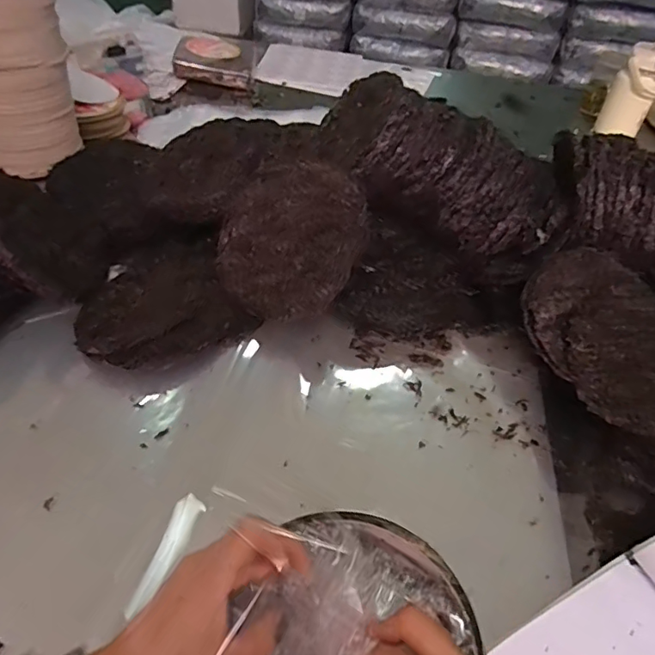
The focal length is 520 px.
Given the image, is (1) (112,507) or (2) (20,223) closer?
(1) (112,507)

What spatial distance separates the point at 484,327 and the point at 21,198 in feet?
2.050

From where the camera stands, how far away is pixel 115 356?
0.603m

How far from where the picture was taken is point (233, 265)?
69.6 centimetres

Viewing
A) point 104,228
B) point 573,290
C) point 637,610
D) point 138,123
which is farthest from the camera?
point 138,123

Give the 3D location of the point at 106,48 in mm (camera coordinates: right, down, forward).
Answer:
(-497, -627, 1174)

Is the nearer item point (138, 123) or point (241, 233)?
point (241, 233)

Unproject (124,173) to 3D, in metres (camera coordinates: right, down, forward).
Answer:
(-0.337, -0.256, 0.865)

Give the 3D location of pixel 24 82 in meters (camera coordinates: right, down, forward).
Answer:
(-0.432, -0.349, 0.745)

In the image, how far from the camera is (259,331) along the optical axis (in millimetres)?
686

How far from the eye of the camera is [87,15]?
148.6cm

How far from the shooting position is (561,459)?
0.598 meters

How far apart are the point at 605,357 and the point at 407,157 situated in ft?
1.161

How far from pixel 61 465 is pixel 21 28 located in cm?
60.1

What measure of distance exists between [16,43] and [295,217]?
46.8 centimetres

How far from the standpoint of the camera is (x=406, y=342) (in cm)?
69.7

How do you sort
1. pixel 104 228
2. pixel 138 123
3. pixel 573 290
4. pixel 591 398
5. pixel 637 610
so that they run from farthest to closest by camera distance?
pixel 138 123 > pixel 104 228 > pixel 573 290 > pixel 591 398 > pixel 637 610

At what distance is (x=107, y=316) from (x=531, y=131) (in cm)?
106.9

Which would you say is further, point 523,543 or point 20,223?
point 20,223

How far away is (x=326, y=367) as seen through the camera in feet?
2.150

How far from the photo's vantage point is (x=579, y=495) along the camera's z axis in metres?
0.568

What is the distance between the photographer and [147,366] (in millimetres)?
603

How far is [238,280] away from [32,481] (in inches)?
12.89
